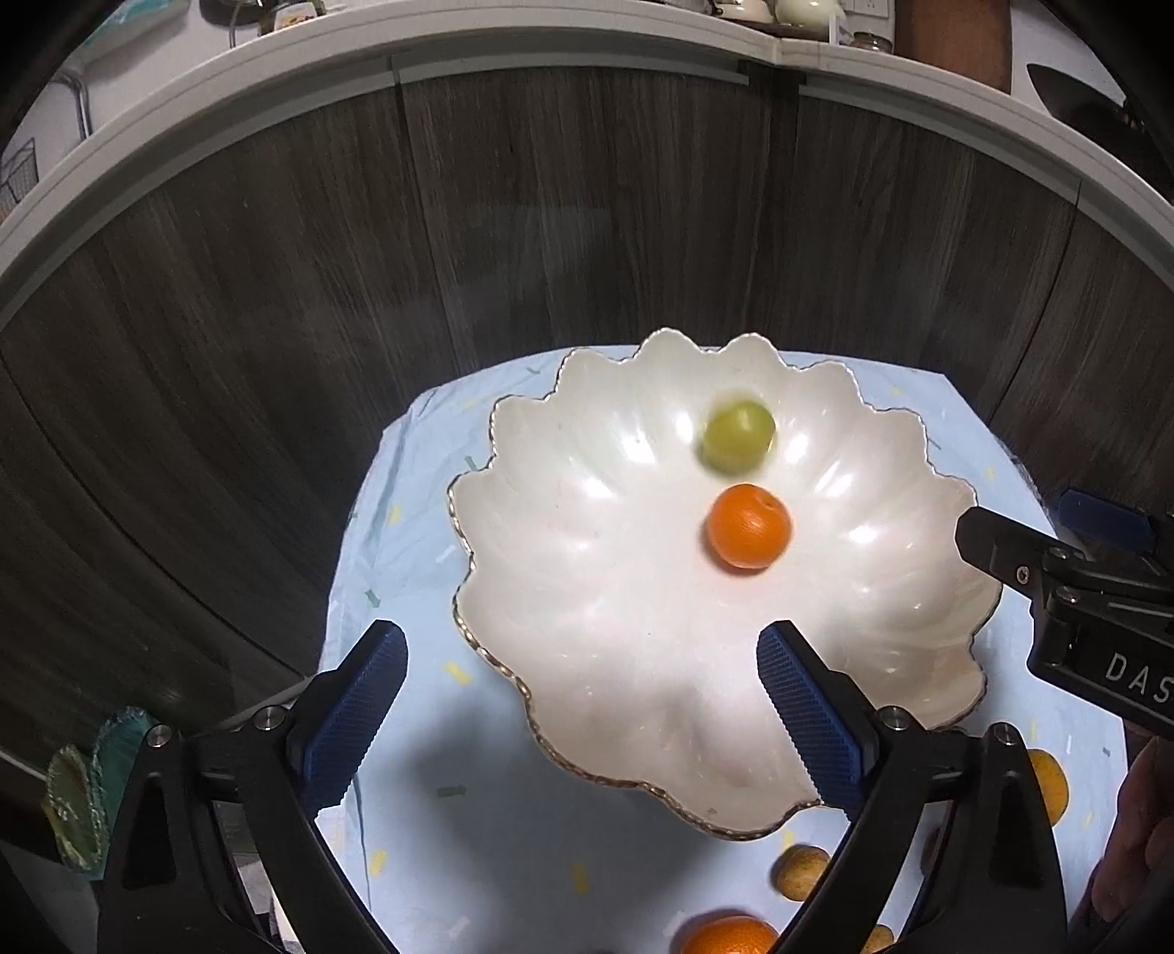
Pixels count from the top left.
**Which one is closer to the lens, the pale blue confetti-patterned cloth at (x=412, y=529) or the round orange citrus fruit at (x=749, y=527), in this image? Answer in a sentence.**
Checking the pale blue confetti-patterned cloth at (x=412, y=529) against the round orange citrus fruit at (x=749, y=527), the one with less depth is the round orange citrus fruit.

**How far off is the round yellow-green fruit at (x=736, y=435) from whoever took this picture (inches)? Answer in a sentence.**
From where the picture was taken, the round yellow-green fruit at (x=736, y=435) is about 10.2 inches away.

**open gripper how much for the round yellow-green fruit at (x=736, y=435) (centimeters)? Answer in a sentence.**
The round yellow-green fruit at (x=736, y=435) is roughly 4.3 centimeters across.

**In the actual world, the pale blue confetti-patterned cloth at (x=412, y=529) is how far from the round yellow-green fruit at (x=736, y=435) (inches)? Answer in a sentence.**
A string stretched from the pale blue confetti-patterned cloth at (x=412, y=529) to the round yellow-green fruit at (x=736, y=435) would measure 8.1 inches.

